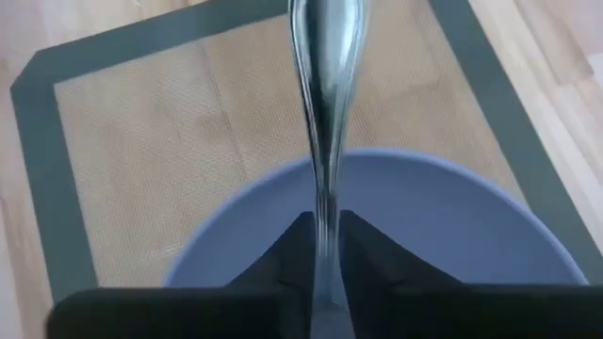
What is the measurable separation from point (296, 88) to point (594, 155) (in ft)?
0.619

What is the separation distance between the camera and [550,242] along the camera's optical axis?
98mm

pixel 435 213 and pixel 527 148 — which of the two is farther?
pixel 527 148

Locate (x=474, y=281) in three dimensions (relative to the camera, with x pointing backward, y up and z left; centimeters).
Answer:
(-12.7, -4.6, -7.3)

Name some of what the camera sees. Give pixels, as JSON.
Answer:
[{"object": "metal utensil", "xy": [324, 104]}]

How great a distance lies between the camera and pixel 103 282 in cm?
16.9

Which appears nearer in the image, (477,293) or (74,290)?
(477,293)

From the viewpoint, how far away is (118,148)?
0.602ft

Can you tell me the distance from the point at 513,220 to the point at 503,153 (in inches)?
4.01

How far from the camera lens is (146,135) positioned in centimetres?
18.5

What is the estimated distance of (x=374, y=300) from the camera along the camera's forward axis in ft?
0.230

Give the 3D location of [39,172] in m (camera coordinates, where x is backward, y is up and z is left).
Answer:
(-0.180, -0.001, 0.155)

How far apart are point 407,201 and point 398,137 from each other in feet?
0.246

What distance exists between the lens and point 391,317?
61 mm

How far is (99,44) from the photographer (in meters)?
0.197

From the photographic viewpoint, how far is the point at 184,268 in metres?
0.099

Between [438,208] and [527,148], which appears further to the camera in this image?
[527,148]

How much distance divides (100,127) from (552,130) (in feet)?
0.919
